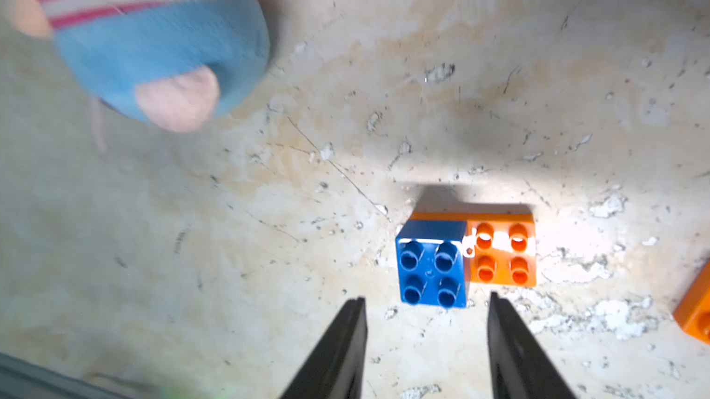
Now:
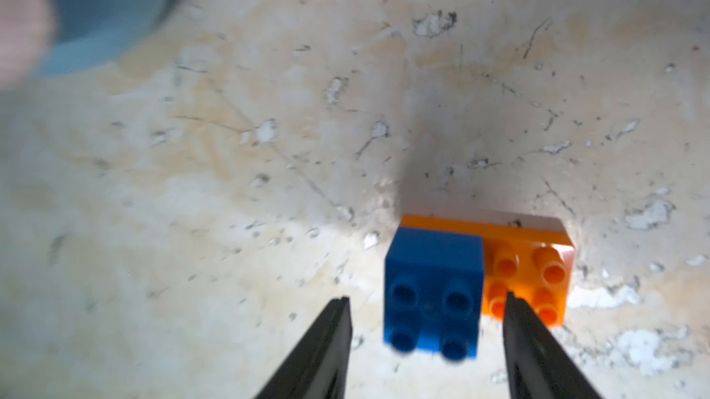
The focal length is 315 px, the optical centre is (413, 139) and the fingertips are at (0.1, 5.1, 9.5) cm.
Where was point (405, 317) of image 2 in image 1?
[413, 279]
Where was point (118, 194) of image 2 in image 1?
[224, 200]
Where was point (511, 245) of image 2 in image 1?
[493, 226]
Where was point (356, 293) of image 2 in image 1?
[391, 272]
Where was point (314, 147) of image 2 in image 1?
[359, 162]
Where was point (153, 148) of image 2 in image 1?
[249, 166]
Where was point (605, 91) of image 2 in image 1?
[564, 114]
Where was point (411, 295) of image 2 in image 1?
[414, 261]
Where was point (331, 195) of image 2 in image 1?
[371, 196]
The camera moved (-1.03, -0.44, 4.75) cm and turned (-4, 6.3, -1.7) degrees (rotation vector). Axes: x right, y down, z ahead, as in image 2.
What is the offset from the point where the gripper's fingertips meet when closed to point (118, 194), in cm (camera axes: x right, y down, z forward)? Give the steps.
In image 1: (224, 200)
Lens distortion: small
Corrected for the turn = (224, 200) rotated by (4, -6.3, 1.7) degrees = (174, 175)
Parallax in x = 174 − 118 = 56 px
Pixels from centre = 174 − 413 = -239 px
Depth = (focal length × move right − pixels from centre × move ahead) ÷ parallax = (315 × (-1.03) − (-239) × 4.75) ÷ 56 = (-324.45 − (-1135.25)) ÷ 56 = 810.8 ÷ 56 = 14.5 cm
Right of the camera ≈ -13.7 cm
Down from the camera ≈ 2.4 cm
From the fingertips = (right, down, depth) − fingertips = (-13.7, 2.4, 14.5) − (0.1, 5.1, 9.5) = (-13.8, -2.7, 5.0) cm
Between the fingers? no
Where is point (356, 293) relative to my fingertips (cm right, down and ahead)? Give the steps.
In image 1: (391, 272)
Lens distortion: small
Corrected for the turn = (391, 272) rotated by (4, -6.3, 1.7) degrees = (353, 247)
Parallax in y = 247 − 293 = -46 px
Pixels from centre = 247 − 139 = 108 px
Depth = (focal length × move down − pixels from centre × move ahead) ÷ parallax = (315 × (-0.44) − 108 × 4.75) ÷ (-46) = (-138.6 − 513) ÷ (-46) = -651.6 ÷ (-46) = 14.2 cm
Right of the camera ≈ -2.6 cm
Down from the camera ≈ 6.5 cm
From the fingertips = (right, down, depth) − fingertips = (-2.6, 6.5, 14.2) − (0.1, 5.1, 9.5) = (-2.7, 1.4, 4.7) cm
Between the fingers? no
